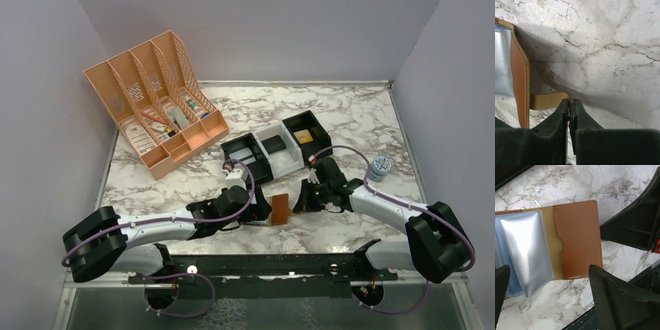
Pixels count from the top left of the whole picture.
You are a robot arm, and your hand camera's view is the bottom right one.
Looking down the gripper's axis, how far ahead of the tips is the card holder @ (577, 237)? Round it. Moving straight along its axis, the tool tip reaches the level of the card holder @ (577, 237) after 6 cm.
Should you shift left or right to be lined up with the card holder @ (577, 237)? To center on the card holder @ (577, 237), the arm must translate right.
